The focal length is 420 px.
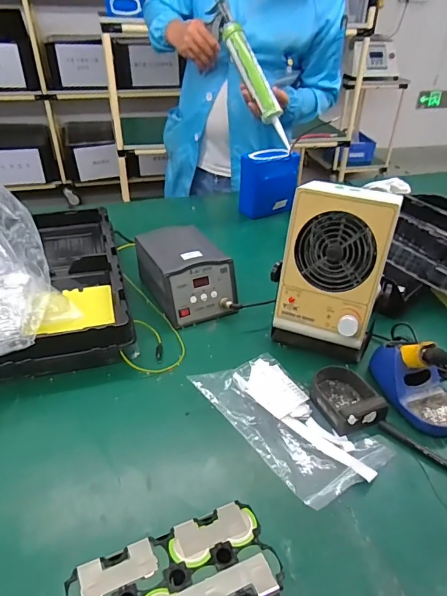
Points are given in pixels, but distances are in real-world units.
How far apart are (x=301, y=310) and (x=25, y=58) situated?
235.0 cm

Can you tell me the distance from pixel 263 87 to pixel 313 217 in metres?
0.575

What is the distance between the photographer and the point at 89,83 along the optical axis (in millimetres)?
2405

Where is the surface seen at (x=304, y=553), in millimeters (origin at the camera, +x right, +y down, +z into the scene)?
(84, 266, 411)

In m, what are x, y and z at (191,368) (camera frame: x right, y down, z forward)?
(-0.049, 0.113, 0.645)

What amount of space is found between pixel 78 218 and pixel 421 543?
0.851m

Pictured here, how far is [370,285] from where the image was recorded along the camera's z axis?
0.586 meters

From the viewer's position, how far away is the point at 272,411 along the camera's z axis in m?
0.550

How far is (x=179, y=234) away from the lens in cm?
82.3

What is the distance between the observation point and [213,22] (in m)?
1.084

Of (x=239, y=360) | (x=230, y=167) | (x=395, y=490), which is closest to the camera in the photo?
(x=395, y=490)

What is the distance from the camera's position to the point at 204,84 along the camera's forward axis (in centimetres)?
118.4

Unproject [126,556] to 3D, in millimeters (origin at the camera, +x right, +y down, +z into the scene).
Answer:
(-68, 183, 281)

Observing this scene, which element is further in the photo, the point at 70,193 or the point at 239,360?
the point at 70,193

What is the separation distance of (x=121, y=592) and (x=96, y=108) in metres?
2.617

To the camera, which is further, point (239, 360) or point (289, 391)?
point (239, 360)

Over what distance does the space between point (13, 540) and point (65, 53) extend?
8.129 feet

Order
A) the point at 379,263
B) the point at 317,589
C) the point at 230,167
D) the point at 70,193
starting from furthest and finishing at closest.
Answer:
the point at 70,193 → the point at 230,167 → the point at 379,263 → the point at 317,589

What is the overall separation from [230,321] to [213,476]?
313 millimetres

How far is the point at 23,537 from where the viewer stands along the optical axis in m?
0.424

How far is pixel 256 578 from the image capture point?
26.8 centimetres

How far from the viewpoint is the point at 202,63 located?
112.9cm

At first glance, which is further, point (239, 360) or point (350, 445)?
point (239, 360)
